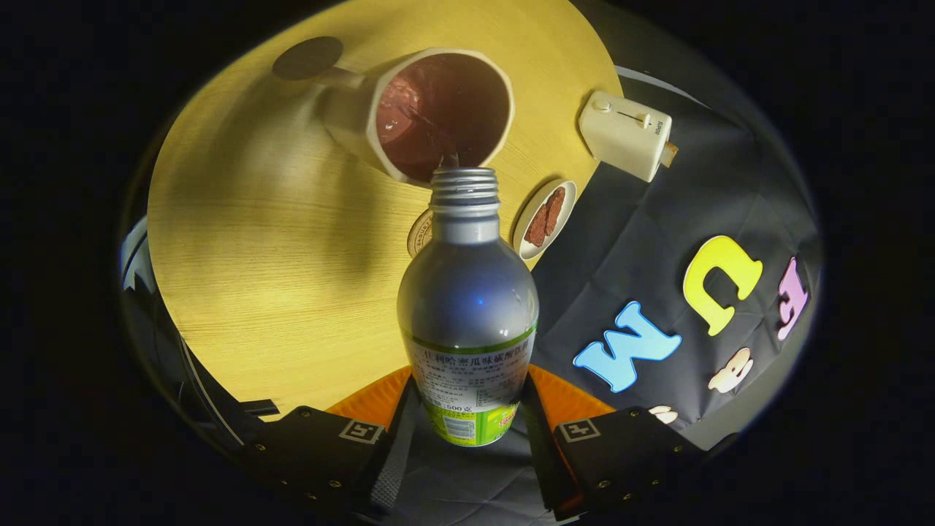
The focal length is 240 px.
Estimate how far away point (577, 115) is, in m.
0.313
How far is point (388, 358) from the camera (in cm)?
45.2
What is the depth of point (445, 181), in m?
0.080
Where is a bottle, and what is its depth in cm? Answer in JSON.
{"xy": [469, 298], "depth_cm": 8.1}
